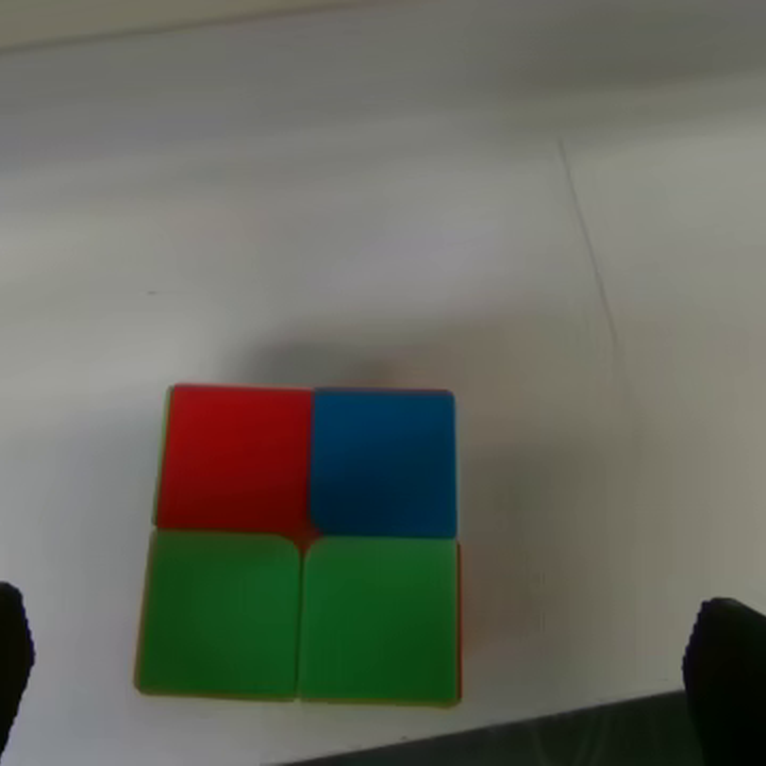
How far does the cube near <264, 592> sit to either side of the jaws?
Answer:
Estimate: 0.6 in left.
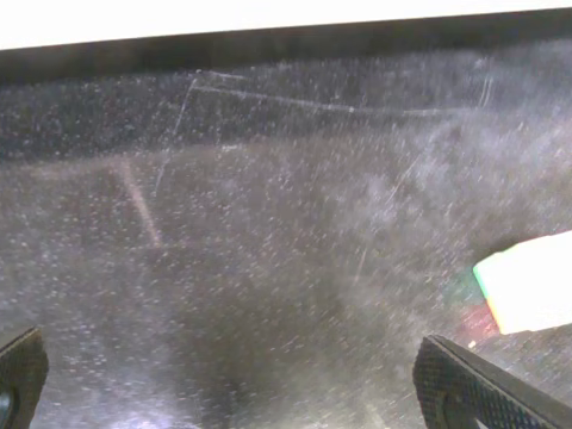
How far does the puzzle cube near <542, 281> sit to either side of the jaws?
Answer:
Estimate: 8.0 in right.
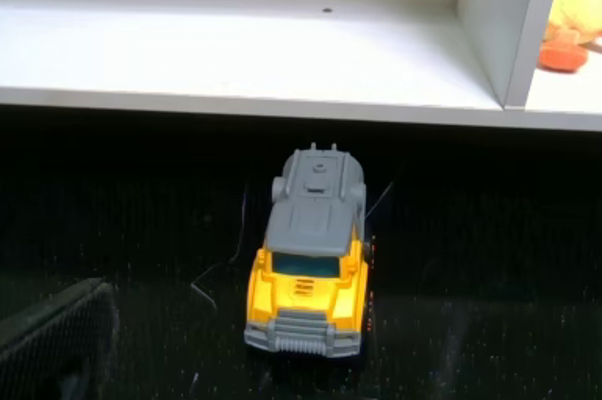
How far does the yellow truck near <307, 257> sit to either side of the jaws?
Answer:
Estimate: 0.7 in left.
